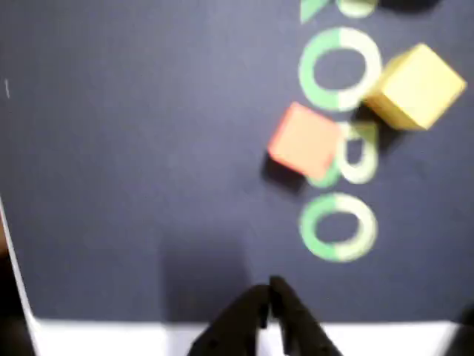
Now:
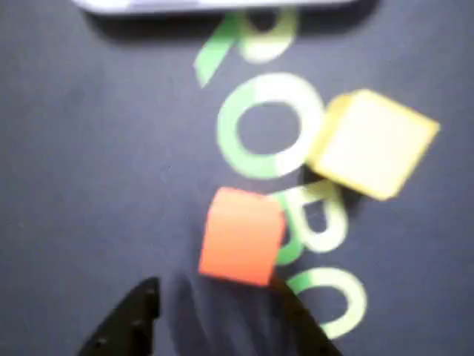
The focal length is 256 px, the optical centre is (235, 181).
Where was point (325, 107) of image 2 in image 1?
[383, 63]
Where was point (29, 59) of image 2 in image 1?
out of view
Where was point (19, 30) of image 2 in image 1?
out of view
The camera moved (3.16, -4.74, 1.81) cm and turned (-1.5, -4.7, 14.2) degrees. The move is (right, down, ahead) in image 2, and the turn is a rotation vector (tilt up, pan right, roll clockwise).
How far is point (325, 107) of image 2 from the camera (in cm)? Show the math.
Match in image 1: (383, 63)
Lens distortion: small
With the camera's turn undone = (383, 63) rotated by (1.5, 4.7, -14.2) degrees = (377, 11)
Parallax in y = 11 - 107 = -96 px
Pixels from centre = 11 - 181 = -170 px
Depth = (focal length * move down - pixels from centre * move ahead) / parallax = (256 * (-4.74) - (-170) * 1.81) / (-96) = (-1213.44 - (-307.7)) / (-96) = -905.74 / (-96) = 9.4 cm
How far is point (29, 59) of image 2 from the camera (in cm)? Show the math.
Match in image 1: out of view, so can't triangulate
Depth by eye ~ 10.1 cm
